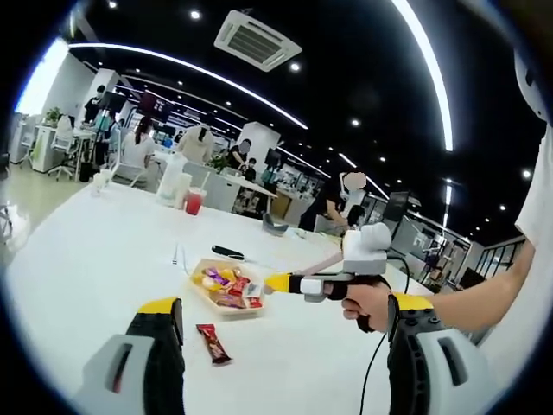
20 centimetres — is the brown wrapped bar @ column 212, row 344 closer than that to the camera? -> no
Tell me which of pixel column 238, row 294 and pixel column 276, row 361 is more distant from the lens. -> pixel column 238, row 294
How far does the camera sit from pixel column 149, row 92, in cm? A rough figure will do. -> 161 centimetres
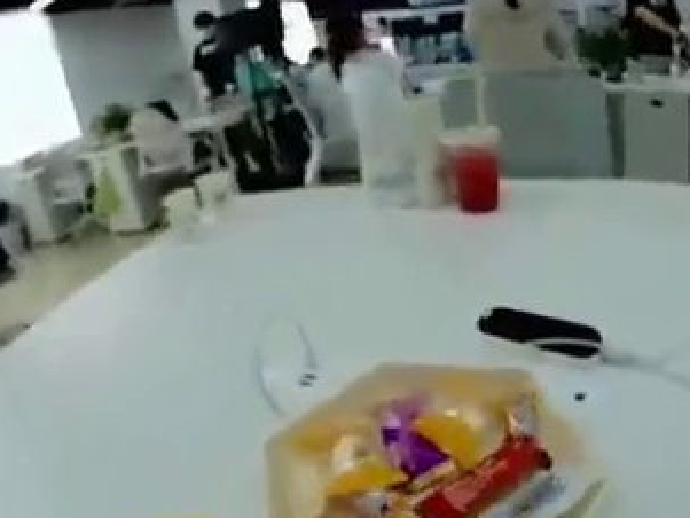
32 centimetres — is the white jug @ column 390, row 143 closer than that to the camera? -> no
Tell me which of pixel column 46, row 67 and the red cup @ column 475, row 170 is more distant from the lens. -> pixel column 46, row 67
How far does the camera sit from pixel column 193, row 163, in cm? A rough figure will do. -> 331 centimetres
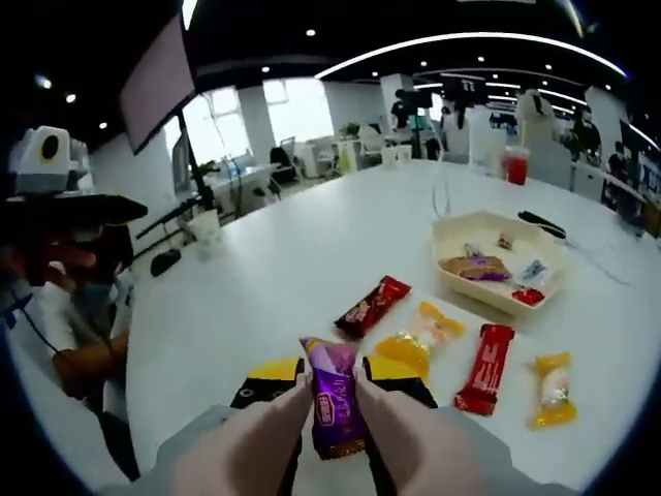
43 centimetres — is the white table @ column 310, row 258 closer than that to the camera? -> yes
Tell me which of the pale container @ column 454, row 229 and the purple-wrapped snack @ column 333, row 398 is more distant from the lens. -> the pale container
How far does the camera sit from the dark red bar @ column 372, row 305, in cm? A rough figure will do. -> 21 centimetres
